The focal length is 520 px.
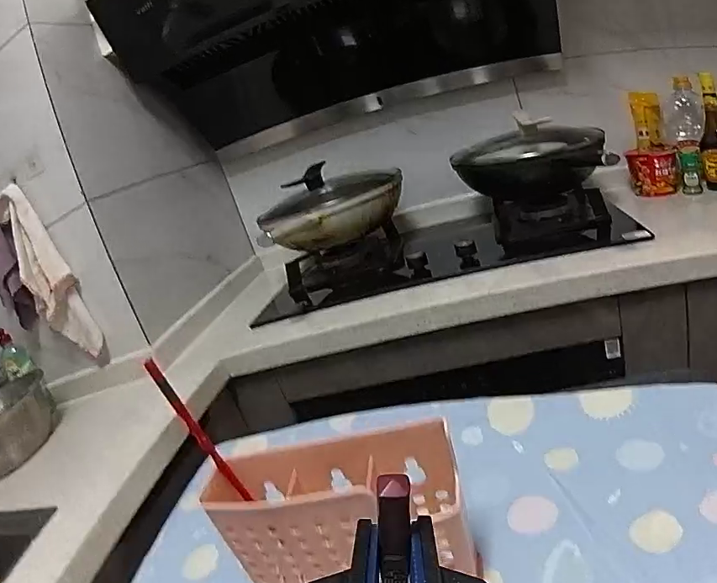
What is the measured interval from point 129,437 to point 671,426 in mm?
723

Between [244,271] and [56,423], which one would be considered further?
[244,271]

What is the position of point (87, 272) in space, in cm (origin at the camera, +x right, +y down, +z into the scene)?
(-51.0, -6.0, 89.7)

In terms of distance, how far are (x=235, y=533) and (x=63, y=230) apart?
0.771 meters

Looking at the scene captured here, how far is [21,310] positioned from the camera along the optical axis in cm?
90.2

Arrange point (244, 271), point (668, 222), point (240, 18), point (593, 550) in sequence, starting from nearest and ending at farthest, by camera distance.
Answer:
1. point (593, 550)
2. point (668, 222)
3. point (240, 18)
4. point (244, 271)

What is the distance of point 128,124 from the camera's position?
101.5 centimetres

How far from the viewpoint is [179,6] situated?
2.962ft

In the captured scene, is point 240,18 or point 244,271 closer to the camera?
point 240,18

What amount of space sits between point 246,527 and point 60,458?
1.918ft

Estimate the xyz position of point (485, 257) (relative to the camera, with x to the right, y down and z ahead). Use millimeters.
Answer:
(226, -65, 925)

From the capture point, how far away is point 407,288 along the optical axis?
2.952 feet

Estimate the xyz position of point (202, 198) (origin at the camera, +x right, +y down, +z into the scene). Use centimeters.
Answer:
(-38.6, -24.5, 125.9)

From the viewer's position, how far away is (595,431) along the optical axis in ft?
1.591

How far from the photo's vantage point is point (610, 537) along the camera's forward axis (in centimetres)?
35.5

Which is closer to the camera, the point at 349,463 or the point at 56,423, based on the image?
the point at 349,463

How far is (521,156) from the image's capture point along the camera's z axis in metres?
0.891

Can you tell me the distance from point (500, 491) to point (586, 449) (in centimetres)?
10.0

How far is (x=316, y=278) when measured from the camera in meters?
1.095

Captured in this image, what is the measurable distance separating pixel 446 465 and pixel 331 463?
88mm

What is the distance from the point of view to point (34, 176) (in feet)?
2.784

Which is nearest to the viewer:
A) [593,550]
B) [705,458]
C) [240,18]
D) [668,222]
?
[593,550]

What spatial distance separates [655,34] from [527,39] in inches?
14.48
